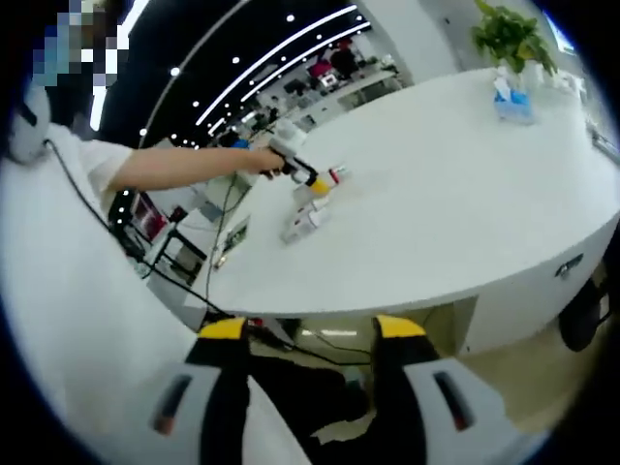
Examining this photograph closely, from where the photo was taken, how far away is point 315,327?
1107mm

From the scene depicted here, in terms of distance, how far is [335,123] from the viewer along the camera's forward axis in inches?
39.11

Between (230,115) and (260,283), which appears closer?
(260,283)

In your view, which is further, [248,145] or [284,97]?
[284,97]

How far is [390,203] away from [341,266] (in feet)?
0.464

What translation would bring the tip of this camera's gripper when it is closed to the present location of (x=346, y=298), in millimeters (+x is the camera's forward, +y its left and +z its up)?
(134, -36, -38)

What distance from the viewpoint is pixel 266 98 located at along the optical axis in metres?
4.852

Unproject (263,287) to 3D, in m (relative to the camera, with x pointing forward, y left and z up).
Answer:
(0.387, 0.097, -0.114)

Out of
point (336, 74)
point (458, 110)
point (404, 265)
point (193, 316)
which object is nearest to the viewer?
point (404, 265)

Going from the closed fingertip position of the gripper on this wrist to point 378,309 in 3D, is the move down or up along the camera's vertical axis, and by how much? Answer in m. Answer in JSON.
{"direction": "down", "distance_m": 0.043}

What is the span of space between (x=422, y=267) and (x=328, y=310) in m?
0.137

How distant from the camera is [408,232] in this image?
0.272 metres

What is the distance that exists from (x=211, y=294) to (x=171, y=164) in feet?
1.194

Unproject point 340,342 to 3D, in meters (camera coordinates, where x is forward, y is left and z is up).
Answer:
(0.954, -0.155, -0.596)

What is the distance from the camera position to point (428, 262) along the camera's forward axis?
8.73 inches

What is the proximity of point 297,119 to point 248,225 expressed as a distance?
2.314m

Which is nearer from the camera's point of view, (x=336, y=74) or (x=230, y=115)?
(x=336, y=74)

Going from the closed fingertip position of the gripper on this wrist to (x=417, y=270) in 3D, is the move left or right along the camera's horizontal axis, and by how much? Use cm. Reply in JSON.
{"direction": "right", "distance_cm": 12.0}

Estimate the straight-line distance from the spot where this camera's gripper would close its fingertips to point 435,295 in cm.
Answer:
14.3

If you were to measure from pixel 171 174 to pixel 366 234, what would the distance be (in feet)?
1.173

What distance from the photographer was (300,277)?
345 mm

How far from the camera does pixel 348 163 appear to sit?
21.57 inches

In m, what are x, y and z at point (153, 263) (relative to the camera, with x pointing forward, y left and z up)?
(0.584, 0.591, -0.126)

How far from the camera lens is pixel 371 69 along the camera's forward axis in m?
2.523

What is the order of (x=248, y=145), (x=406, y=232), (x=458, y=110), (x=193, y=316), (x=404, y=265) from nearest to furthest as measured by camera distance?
(x=404, y=265) → (x=406, y=232) → (x=458, y=110) → (x=193, y=316) → (x=248, y=145)

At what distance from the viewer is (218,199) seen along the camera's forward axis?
3.717 meters

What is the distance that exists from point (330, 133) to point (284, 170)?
58.6 cm
